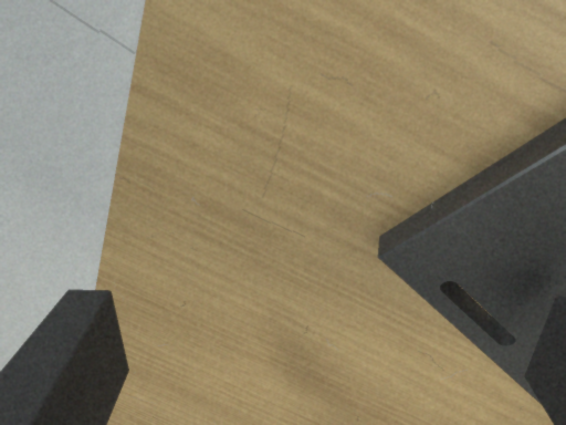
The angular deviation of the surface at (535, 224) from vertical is 90°.
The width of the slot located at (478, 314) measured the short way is 5mm.
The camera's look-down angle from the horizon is 52°.
